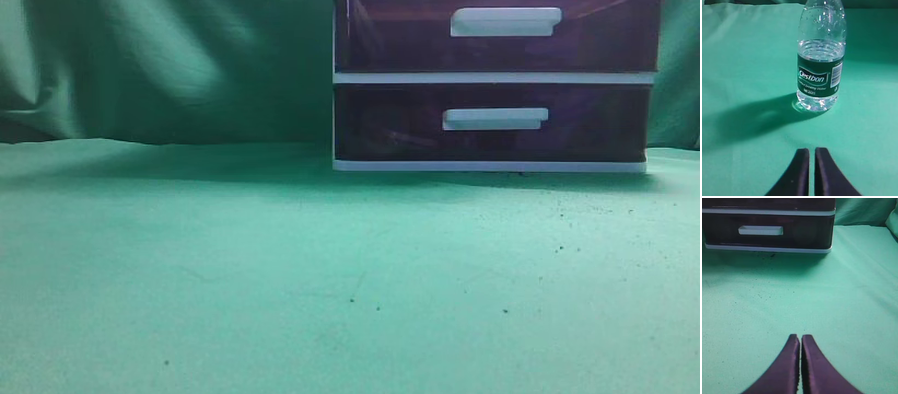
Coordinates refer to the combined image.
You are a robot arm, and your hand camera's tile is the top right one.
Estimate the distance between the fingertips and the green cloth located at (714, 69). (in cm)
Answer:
That's about 35.6cm.
